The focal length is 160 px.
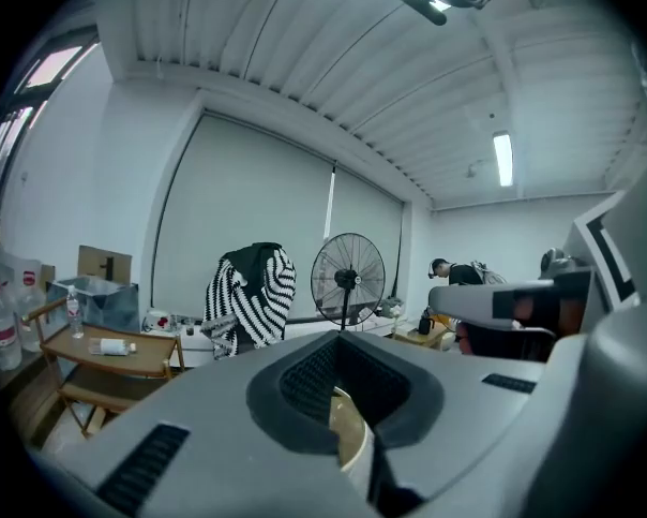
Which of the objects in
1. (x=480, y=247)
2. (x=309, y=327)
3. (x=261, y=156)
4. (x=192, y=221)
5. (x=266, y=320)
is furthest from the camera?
(x=480, y=247)

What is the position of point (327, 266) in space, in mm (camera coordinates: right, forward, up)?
(30, 1320, -62)

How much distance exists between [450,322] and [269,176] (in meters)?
3.224

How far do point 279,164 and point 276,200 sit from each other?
42.1 cm

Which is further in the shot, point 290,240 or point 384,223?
point 384,223

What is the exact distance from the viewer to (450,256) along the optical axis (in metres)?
2.827

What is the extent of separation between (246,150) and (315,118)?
86.9 centimetres

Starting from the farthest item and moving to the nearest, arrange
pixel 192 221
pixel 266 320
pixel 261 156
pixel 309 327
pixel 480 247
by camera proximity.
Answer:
pixel 480 247, pixel 309 327, pixel 261 156, pixel 192 221, pixel 266 320

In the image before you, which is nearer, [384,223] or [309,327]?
[309,327]

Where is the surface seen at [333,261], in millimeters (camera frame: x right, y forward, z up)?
(83, 1320, -18)

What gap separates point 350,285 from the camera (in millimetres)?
1326

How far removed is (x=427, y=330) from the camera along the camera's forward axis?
1540 mm

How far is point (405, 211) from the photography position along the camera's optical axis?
2868 mm

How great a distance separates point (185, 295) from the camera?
3.880 feet

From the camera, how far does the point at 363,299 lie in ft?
4.423

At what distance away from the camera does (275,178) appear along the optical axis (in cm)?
160.2

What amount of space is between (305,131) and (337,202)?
0.951 meters

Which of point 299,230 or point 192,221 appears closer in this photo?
point 192,221

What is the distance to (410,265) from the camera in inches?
105.94

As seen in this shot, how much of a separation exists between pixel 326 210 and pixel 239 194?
1.011 meters

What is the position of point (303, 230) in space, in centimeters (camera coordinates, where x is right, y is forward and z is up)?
(-22.6, 180.1, 32.7)

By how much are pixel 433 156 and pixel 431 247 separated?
6.641ft

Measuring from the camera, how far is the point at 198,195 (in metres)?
1.215
